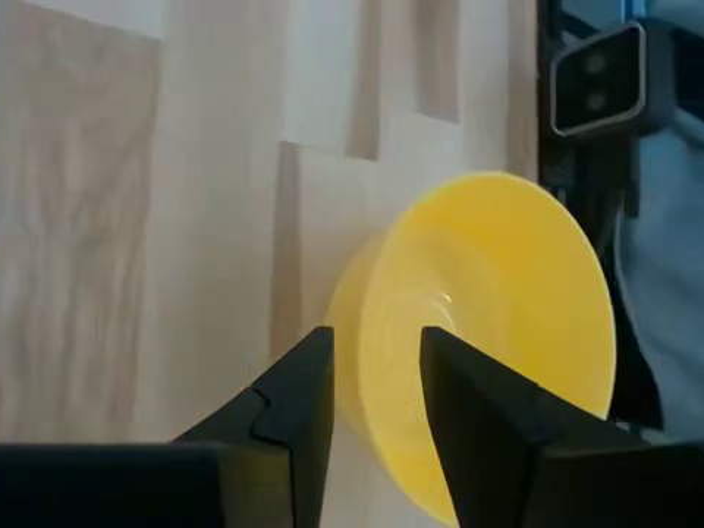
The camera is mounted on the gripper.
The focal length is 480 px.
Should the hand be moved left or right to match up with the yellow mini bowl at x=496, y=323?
With respect to the fingers, the yellow mini bowl at x=496, y=323 is located on the right.

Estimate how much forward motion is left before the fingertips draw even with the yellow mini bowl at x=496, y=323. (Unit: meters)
The gripper's remaining advance to be level with the yellow mini bowl at x=496, y=323 is 0.094 meters.

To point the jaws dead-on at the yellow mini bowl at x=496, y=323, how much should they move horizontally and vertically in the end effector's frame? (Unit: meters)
In gripper coordinates, pointing the fingers straight at the yellow mini bowl at x=496, y=323 calls for a shift of 0.060 meters right and 0.039 meters down.

